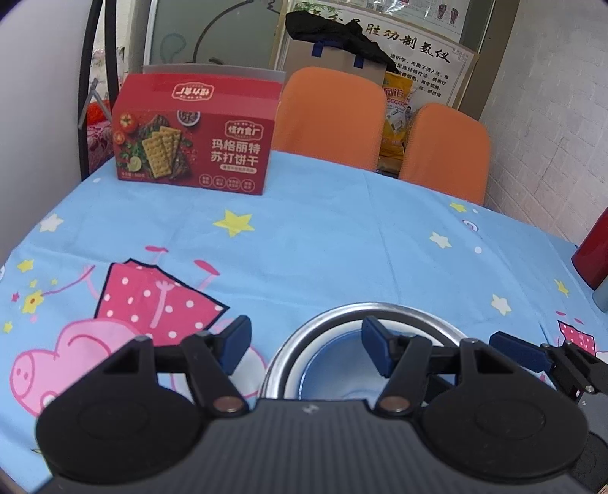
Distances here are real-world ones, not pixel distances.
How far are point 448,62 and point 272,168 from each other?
46.91 inches

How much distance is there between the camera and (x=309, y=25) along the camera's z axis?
0.849 m

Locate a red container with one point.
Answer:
[593, 251]

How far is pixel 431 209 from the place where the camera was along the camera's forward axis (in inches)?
18.02

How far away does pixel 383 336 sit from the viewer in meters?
0.116

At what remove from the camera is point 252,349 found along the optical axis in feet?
0.665

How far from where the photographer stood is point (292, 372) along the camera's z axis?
5.59 inches

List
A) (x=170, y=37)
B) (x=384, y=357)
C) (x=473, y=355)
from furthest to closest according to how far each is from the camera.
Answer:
(x=170, y=37), (x=384, y=357), (x=473, y=355)

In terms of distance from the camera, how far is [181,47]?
1.033 m

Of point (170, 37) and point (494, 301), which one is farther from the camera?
point (170, 37)

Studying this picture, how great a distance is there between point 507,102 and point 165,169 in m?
1.362

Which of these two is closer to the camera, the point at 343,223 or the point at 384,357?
the point at 384,357

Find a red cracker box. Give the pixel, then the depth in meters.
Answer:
[194,141], 0.308 meters

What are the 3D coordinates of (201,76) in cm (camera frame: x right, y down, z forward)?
(-14.1, -22.3, 28.7)

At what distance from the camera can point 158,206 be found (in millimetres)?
307

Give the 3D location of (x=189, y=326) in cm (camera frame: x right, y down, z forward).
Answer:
(-10.0, 5.9, 20.6)

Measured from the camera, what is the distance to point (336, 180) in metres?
0.451

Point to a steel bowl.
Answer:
(372, 310)

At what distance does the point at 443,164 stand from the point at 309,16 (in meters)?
0.807

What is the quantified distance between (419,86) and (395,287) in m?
1.246
